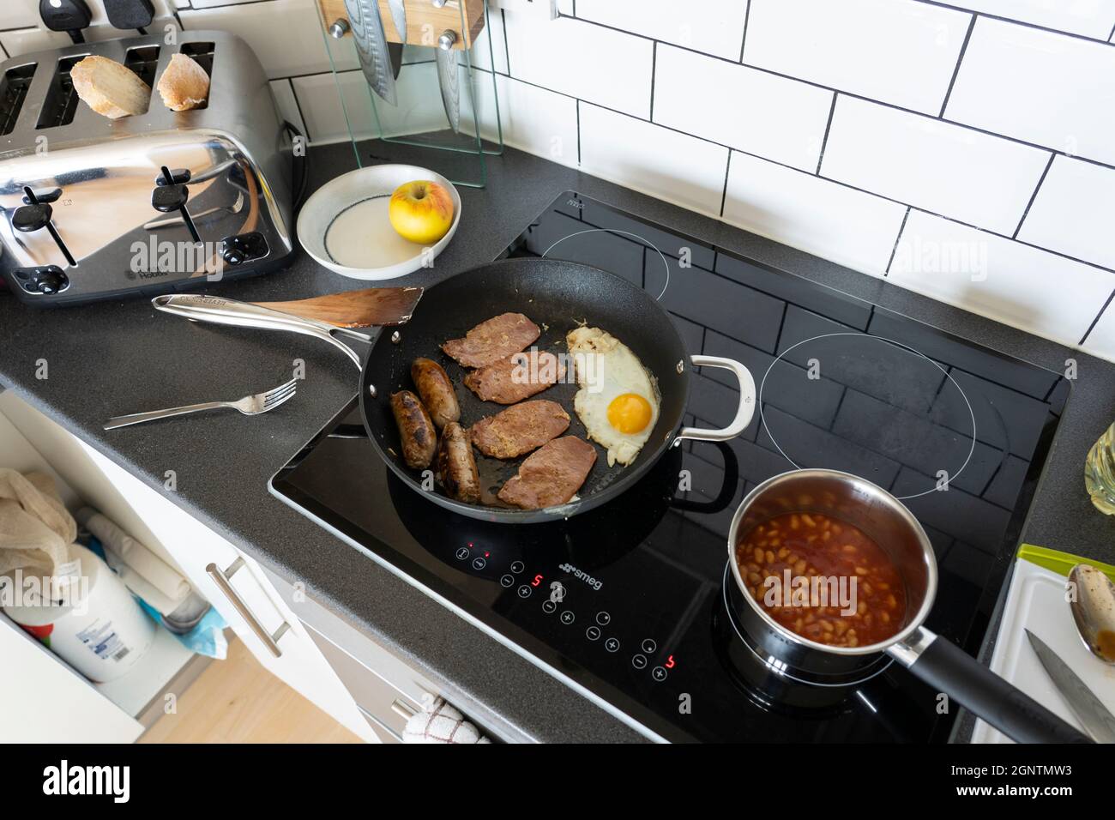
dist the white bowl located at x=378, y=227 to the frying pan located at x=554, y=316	9.3 inches
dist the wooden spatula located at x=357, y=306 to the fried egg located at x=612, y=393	10.4 inches
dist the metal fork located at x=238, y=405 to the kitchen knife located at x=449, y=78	17.3 inches
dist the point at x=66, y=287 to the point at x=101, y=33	11.4 inches
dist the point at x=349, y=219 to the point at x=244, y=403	10.6 inches
